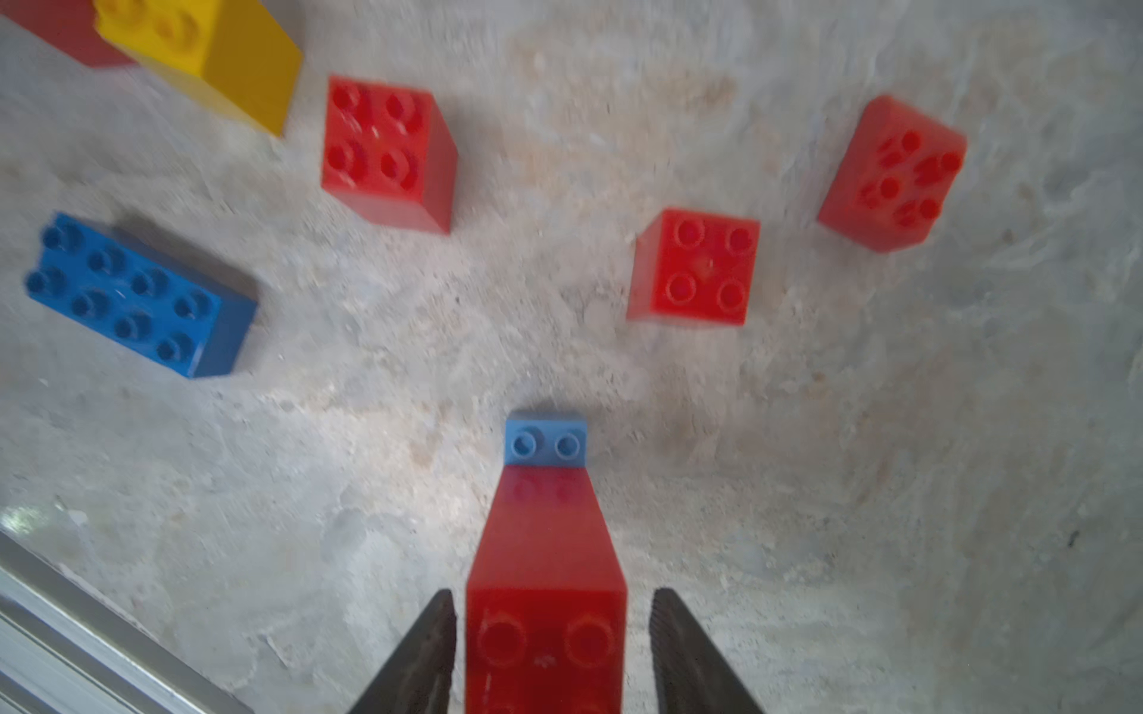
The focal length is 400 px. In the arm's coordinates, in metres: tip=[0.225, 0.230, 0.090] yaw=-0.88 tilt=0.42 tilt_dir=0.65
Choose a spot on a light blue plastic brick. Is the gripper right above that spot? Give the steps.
Light blue plastic brick: pixel (546, 440)
Going straight down, the gripper lands at: (557, 604)
Error right in the image ≈ -0.004 m
Error up in the image ≈ 0.025 m
Image right, in the arm's axes = (cos(yaw), sin(yaw)) = (cos(-0.88), sin(-0.88)) = (0.637, -0.771)
Image up, in the arm's axes = (-sin(yaw), cos(yaw)) = (0.771, 0.637)
Move = error right · image right + error up · image up = -0.004 · (0.637, -0.771) + 0.025 · (0.771, 0.637) = (0.017, 0.019) m
New position = tip + move = (0.225, 0.230) + (0.017, 0.019) = (0.242, 0.249) m
Length of the move = √(0.017² + 0.019²) = 0.025 m
Lined up (within 0.02 m)? 0.025 ≥ 0.02, so no
